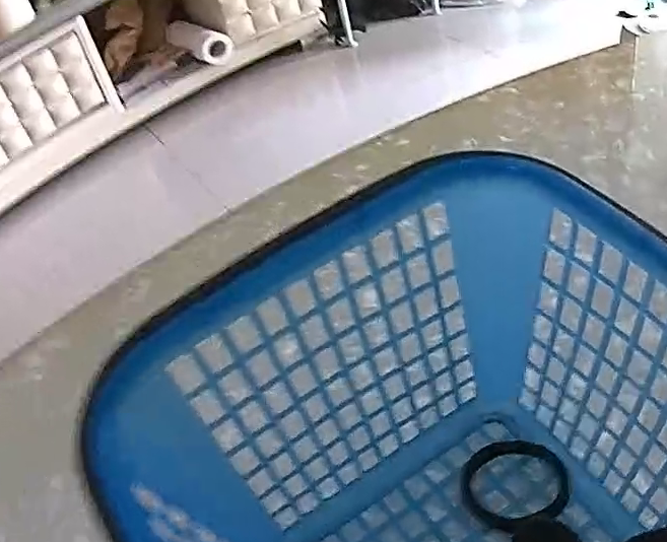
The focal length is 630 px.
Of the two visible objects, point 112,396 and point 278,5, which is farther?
point 278,5

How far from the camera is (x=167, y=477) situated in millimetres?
175

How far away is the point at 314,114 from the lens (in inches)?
54.24

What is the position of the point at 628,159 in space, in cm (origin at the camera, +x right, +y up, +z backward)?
(21.0, 9.2, -41.9)

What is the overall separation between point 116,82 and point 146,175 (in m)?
0.322

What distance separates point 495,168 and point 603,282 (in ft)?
0.171

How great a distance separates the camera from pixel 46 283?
1.155 metres

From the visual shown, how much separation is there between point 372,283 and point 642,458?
124 mm

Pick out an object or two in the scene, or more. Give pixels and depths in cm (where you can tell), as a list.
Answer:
- black ring [519,482]
- blue plastic laundry basket [197,343]: 18.1 cm

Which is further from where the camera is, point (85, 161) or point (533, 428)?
point (85, 161)

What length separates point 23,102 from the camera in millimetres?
1259

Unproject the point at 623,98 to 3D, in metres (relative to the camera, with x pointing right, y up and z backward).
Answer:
(0.237, 0.160, -0.480)

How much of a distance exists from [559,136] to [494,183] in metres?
0.280

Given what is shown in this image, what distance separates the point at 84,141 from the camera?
1394 mm

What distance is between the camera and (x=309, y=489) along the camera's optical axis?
0.815 ft

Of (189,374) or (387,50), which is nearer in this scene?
(189,374)

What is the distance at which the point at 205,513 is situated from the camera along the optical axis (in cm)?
19.1

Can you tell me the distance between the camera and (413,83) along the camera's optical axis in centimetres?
140.8
